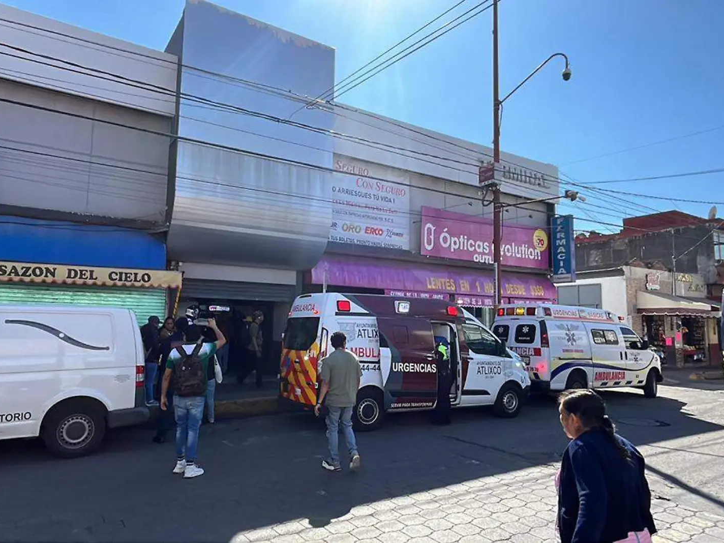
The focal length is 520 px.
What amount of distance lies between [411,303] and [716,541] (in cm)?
600

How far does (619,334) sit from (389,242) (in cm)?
707

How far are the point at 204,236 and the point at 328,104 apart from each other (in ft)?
16.8

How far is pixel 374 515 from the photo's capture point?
16.2 ft

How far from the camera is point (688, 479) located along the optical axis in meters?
6.54

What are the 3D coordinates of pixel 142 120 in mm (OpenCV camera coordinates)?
(-5542, -3810, 12828)

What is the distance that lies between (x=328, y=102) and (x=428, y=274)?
6.47 metres

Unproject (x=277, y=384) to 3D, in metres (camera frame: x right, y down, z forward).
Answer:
(-2.25, 3.00, 13.67)

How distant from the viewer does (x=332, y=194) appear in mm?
15300

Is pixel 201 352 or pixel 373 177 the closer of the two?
pixel 201 352

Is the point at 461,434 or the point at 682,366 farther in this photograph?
the point at 682,366

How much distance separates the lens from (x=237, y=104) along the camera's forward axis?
12955mm

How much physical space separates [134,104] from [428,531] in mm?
11757

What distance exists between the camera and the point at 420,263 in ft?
56.9

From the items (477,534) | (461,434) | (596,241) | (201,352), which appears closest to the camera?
(477,534)

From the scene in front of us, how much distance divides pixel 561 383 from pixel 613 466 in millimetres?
10604

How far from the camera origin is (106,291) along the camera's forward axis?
38.4ft

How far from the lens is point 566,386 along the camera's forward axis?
12380 mm

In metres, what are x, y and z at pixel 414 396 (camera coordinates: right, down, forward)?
(0.95, 2.30, 9.53)

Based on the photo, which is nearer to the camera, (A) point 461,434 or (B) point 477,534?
(B) point 477,534

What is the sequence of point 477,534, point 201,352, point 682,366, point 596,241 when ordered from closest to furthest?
point 477,534 < point 201,352 < point 682,366 < point 596,241

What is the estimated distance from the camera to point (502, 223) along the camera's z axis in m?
19.8

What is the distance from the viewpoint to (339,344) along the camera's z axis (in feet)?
21.9
